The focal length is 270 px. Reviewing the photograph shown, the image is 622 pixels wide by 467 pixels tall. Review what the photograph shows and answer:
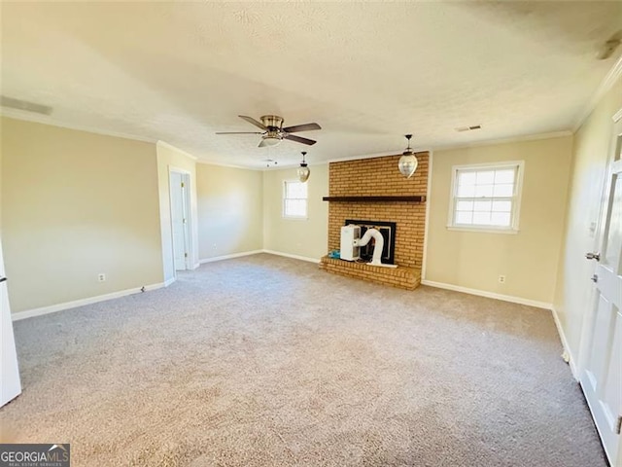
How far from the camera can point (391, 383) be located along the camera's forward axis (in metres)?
2.16

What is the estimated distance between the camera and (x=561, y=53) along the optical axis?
1.66 m

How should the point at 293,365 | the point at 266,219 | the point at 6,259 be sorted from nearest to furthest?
the point at 293,365
the point at 6,259
the point at 266,219

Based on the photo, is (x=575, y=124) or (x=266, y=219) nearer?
(x=575, y=124)

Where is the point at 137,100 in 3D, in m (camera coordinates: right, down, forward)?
(-1.66, -1.27, 2.54)

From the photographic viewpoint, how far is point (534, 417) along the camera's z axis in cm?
182

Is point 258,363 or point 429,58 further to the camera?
point 258,363

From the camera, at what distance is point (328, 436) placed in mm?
1651

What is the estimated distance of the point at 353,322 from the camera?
129 inches

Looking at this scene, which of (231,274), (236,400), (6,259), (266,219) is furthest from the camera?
(266,219)

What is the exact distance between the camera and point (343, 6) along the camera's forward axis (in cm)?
128

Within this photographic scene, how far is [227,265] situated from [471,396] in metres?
5.20

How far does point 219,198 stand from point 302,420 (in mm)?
5641

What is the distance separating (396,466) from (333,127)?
325 centimetres

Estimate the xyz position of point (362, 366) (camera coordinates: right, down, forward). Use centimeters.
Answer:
(46, 119, 239)

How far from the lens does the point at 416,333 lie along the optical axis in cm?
301

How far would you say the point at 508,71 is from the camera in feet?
6.26

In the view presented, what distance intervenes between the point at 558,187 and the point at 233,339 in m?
4.57

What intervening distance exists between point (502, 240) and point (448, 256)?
0.82 m

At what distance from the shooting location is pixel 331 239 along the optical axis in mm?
6160

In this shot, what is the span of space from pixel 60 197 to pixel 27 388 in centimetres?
238

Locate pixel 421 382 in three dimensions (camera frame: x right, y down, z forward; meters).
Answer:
(0.90, 1.22, 2.17)

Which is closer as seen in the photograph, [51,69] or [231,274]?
[51,69]
